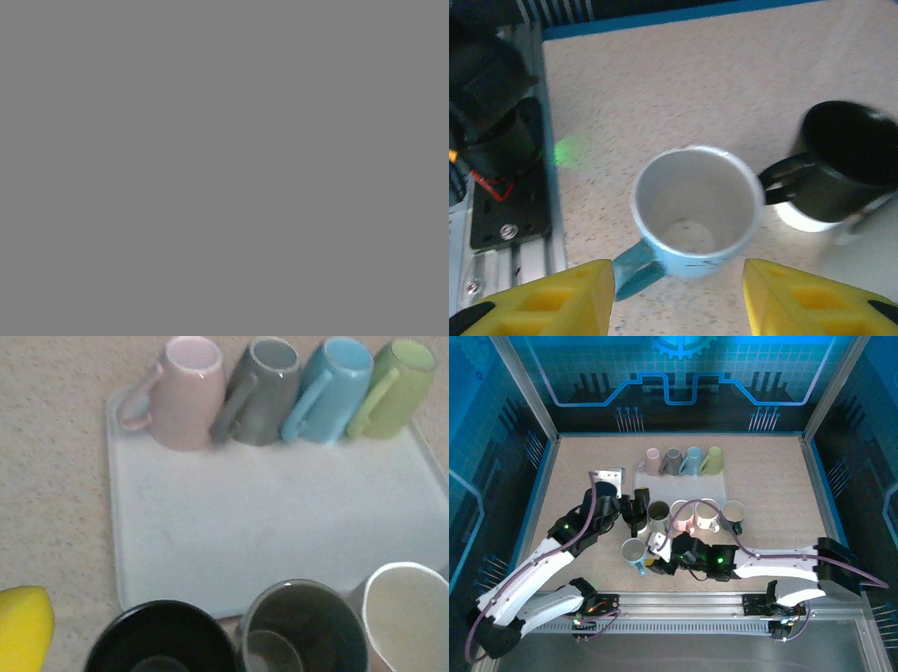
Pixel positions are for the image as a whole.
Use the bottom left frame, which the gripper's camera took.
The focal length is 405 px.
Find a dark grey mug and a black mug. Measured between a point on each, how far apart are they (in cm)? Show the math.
Dark grey mug: pixel (305, 650), depth ≈ 32.1 cm
Black mug: pixel (160, 671), depth ≈ 30.7 cm
Offset in the image plane ≈ 11.4 cm
Depth offset = 32.1 - 30.7 = 1.4 cm
Total distance = √(offset in the image plane² + depth offset²) = √(11.4² + 1.4²) = 11.5 cm
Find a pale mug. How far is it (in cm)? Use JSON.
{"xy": [416, 624], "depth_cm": 29.6}
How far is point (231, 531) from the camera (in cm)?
39.2
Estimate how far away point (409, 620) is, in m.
0.30
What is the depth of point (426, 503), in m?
0.46
